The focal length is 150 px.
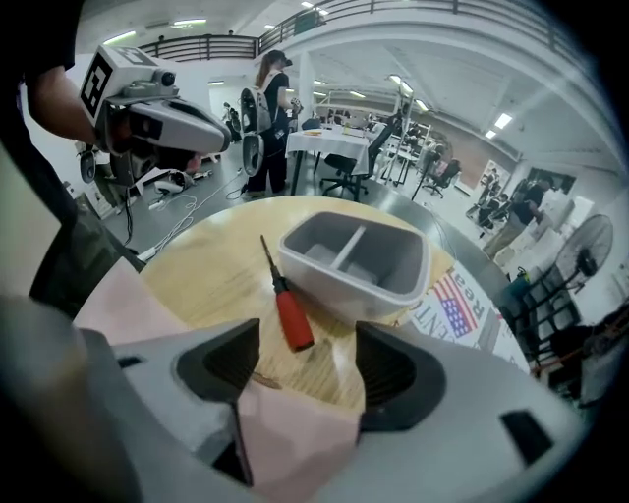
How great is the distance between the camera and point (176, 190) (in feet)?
5.657

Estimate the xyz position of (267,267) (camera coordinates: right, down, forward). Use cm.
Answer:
(-5.1, 2.3, 19.4)

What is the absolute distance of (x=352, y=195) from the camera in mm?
1928

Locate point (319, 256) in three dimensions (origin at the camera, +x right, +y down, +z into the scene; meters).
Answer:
(0.019, 0.009, 0.200)

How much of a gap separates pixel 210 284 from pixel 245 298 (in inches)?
2.04

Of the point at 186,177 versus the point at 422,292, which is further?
the point at 186,177

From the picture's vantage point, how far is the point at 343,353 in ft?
0.427

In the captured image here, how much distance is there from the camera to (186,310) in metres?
0.139

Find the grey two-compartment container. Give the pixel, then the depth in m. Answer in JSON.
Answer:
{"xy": [344, 286], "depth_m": 0.103}

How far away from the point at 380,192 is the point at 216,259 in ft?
8.352

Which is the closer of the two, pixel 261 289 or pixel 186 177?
pixel 261 289

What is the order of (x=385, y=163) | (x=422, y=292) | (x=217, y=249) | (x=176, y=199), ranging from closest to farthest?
1. (x=422, y=292)
2. (x=217, y=249)
3. (x=176, y=199)
4. (x=385, y=163)

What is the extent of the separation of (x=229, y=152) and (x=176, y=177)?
6.351ft

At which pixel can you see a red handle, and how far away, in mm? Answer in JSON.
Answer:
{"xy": [292, 317], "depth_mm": 134}

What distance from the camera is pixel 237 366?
0.059 metres

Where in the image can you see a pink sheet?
(296,433)

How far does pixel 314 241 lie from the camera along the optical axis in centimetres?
20.3

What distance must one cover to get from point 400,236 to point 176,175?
2998mm

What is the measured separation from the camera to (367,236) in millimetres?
160

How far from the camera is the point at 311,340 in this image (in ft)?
0.394
